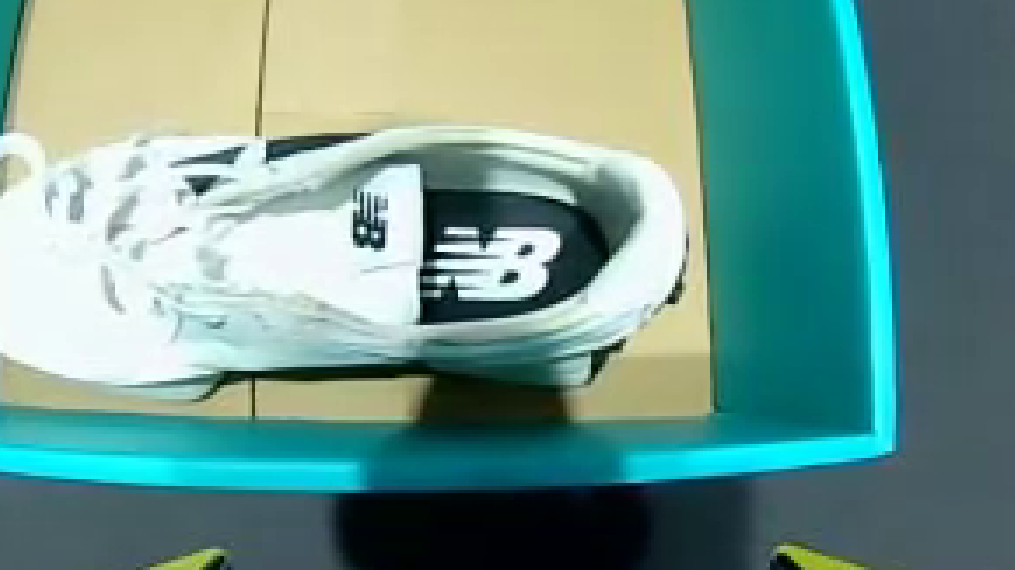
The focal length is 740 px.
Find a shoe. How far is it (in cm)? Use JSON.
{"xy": [141, 264], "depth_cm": 23.0}
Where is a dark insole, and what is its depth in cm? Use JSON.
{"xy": [505, 253], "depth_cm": 28.8}
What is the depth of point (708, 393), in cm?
33.8
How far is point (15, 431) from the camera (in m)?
0.21
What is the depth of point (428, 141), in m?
0.24
